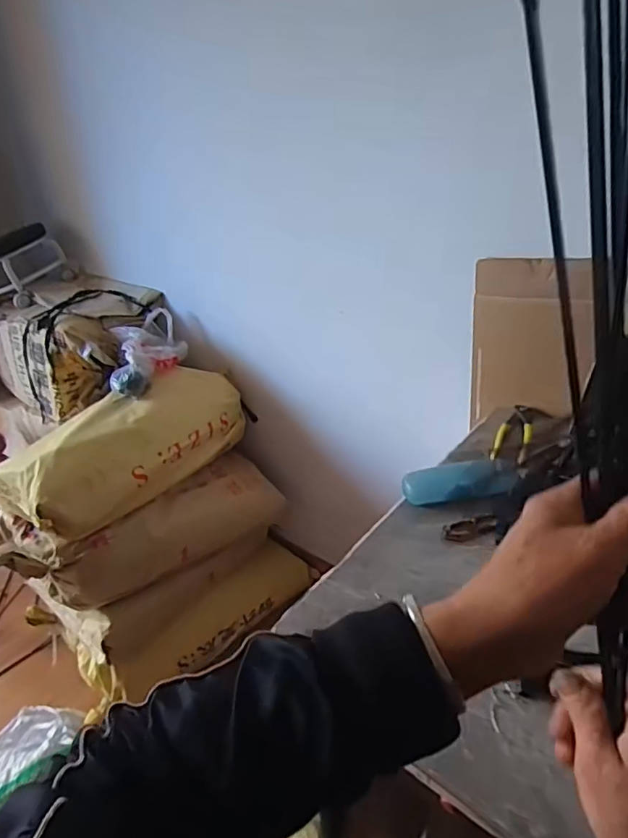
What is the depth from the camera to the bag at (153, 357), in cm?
135.6
